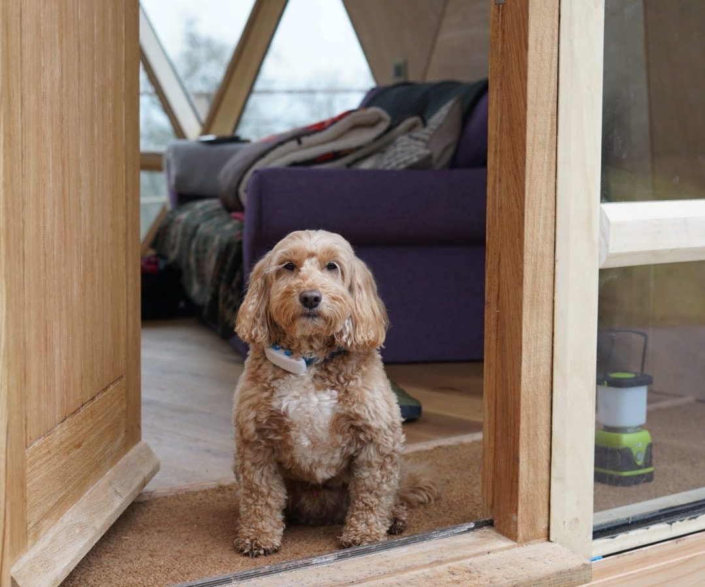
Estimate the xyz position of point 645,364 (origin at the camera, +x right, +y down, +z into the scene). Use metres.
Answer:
(0.56, 0.13, 1.66)

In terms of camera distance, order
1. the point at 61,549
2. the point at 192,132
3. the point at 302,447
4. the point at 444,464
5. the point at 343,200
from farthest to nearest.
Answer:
the point at 192,132, the point at 343,200, the point at 444,464, the point at 302,447, the point at 61,549

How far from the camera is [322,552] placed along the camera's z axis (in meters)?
1.63

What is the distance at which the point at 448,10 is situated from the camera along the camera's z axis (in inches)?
187

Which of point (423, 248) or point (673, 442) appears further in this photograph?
point (423, 248)

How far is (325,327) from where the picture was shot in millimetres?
1564

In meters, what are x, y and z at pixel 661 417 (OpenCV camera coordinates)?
(0.61, 0.24, 1.71)

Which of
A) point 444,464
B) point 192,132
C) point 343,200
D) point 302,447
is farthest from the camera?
point 192,132

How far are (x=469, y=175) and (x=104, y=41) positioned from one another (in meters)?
1.93

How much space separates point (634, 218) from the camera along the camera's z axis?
1503 millimetres

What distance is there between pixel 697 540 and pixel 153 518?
1.08 metres

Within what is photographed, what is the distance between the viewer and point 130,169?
179cm

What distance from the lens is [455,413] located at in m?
2.72

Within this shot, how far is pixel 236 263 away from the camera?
11.7 ft

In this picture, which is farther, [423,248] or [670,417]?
[423,248]

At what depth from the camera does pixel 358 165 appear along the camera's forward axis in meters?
3.43

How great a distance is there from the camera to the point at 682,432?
1722 millimetres

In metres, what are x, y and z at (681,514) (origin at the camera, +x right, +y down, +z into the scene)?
(0.63, 0.42, 1.66)

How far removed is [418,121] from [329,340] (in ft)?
7.03

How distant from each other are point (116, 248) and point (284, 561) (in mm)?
682

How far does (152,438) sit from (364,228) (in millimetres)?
1155

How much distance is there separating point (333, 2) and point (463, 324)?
3.14 meters

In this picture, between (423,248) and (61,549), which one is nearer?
(61,549)
